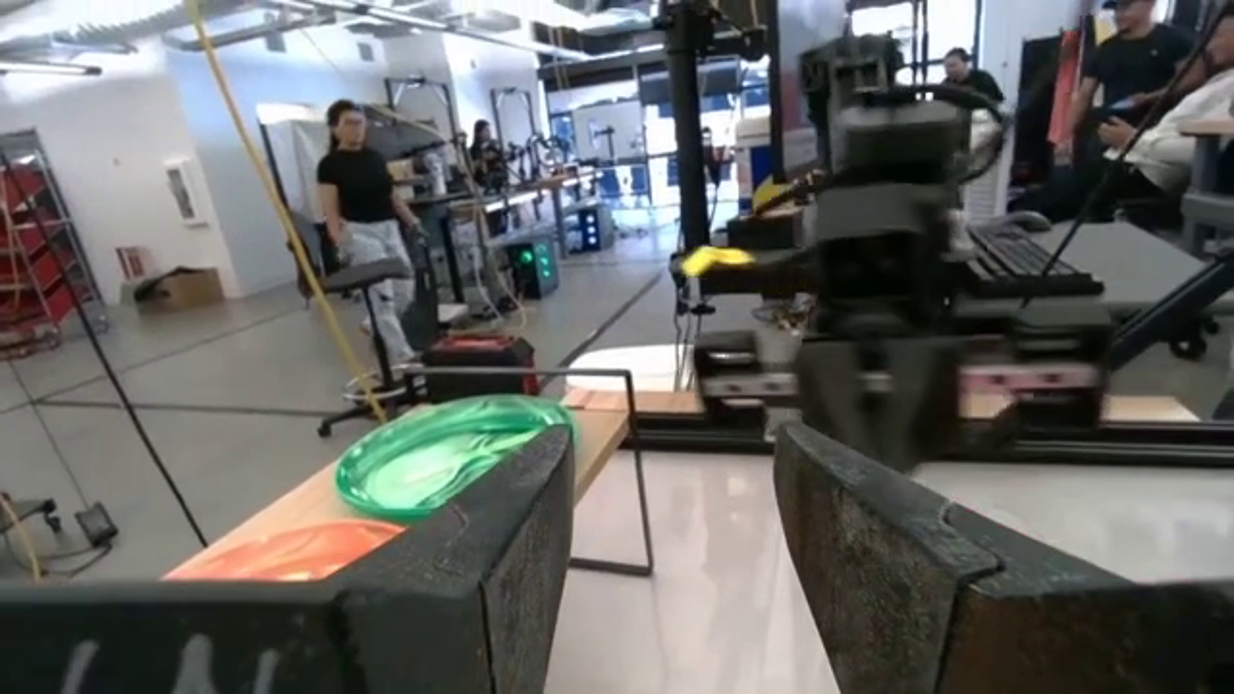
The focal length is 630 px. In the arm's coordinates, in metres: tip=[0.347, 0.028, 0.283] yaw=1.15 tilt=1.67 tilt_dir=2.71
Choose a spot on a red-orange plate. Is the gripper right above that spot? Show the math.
Red-orange plate: at (301, 552)
Where the gripper would land: below the picture
Gap right in the picture ≈ -0.195 m
Gap up in the picture ≈ 0.188 m
Picture right, in the arm's axes = (cos(yaw), sin(yaw)) = (cos(1.15), sin(1.15)) = (0.408, 0.913)
Picture up, in the arm's axes = (-sin(yaw), cos(yaw)) = (-0.913, 0.408)
Move = gap right × picture right + gap up × picture up = -0.195 × (0.408, 0.913) + 0.188 × (-0.913, 0.408) = (-0.251, -0.101) m
New position = tip + move = (0.347, 0.028) + (-0.251, -0.101) = (0.096, -0.073) m
Length of the move = √((-0.251)² + (-0.101)²) = 0.271 m
Lined up (within 0.02 m)? 0.271 ≥ 0.02, so no
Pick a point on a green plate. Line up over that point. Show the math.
Green plate: at (448, 453)
Where the gripper would land: below the picture
Gap right in the picture ≈ -0.141 m
Gap up in the picture ≈ 0.286 m
Picture right, in the arm's axes = (cos(yaw), sin(yaw)) = (cos(1.15), sin(1.15)) = (0.408, 0.913)
Picture up, in the arm's axes = (-sin(yaw), cos(yaw)) = (-0.913, 0.408)
Move = gap right × picture right + gap up × picture up = -0.141 × (0.408, 0.913) + 0.286 × (-0.913, 0.408) = (-0.319, -0.012) m
New position = tip + move = (0.347, 0.028) + (-0.319, -0.012) = (0.028, 0.016) m
Length of the move = √((-0.319)² + (-0.012)²) = 0.319 m
Lined up to begin with (within 0.02 m)? 0.319 ≥ 0.02, so no
